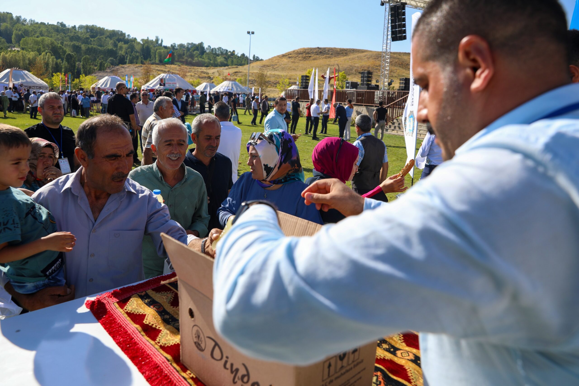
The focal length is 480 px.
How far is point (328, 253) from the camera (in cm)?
93.0
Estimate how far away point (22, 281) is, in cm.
166.8
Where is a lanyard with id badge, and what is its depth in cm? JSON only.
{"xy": [62, 158], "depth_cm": 275.4}
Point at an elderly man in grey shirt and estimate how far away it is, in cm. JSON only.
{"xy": [104, 215], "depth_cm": 181.9}
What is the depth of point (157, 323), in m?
1.496
